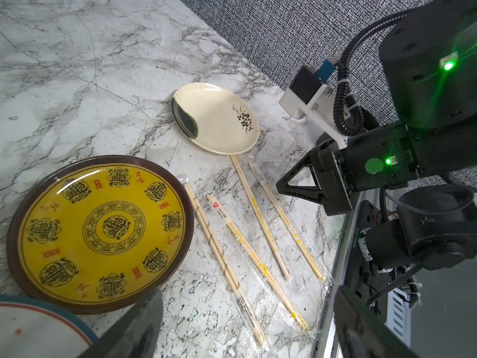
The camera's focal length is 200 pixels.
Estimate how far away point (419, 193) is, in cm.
25.5
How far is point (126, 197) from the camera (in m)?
0.22
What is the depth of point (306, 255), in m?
0.28
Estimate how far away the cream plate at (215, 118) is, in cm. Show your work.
Physical size ≈ 14.7 cm
Edges: (173, 97), (256, 141)
Size in pixels = √((256 - 173)² + (141 - 97)²) = 94 px
Distance from the camera = focal length · physical size / size in pixels = 200 · 14.7 / 94 = 31.3 cm
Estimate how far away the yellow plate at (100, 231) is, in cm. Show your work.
Physical size ≈ 14.0 cm
Edges: (76, 163), (123, 306)
Size in pixels = √((123 - 76)² + (306 - 163)²) = 151 px
Distance from the camera = focal length · physical size / size in pixels = 200 · 14.0 / 151 = 18.5 cm
